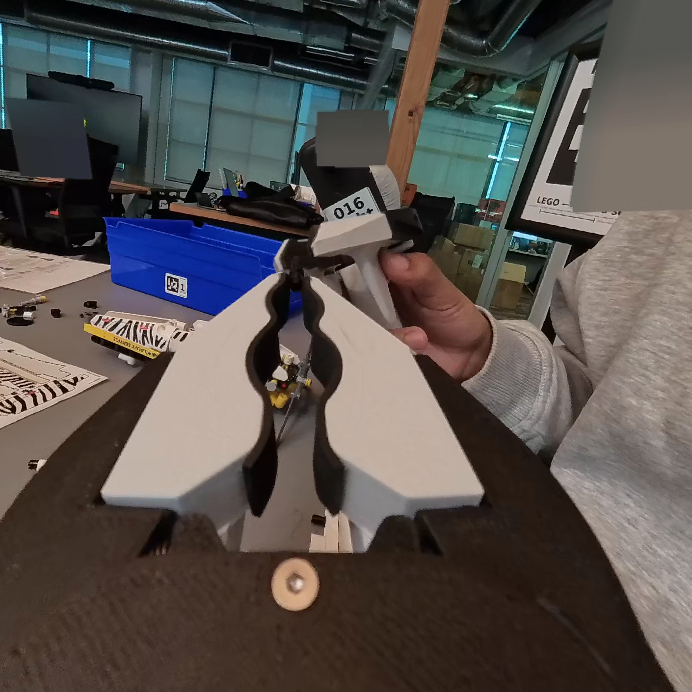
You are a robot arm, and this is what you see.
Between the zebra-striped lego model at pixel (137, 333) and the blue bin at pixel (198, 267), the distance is 218 millimeters.
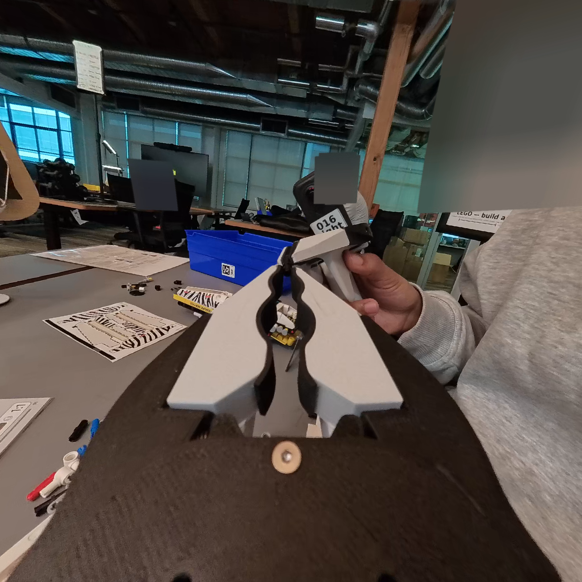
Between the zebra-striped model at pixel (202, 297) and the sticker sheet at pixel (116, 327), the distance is 118 millimeters.
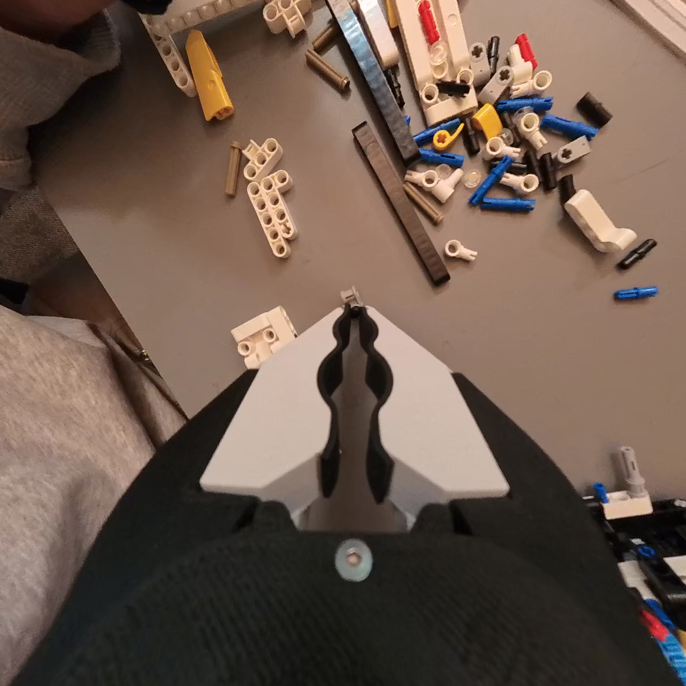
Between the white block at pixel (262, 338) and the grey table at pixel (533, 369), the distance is 145 millimeters.
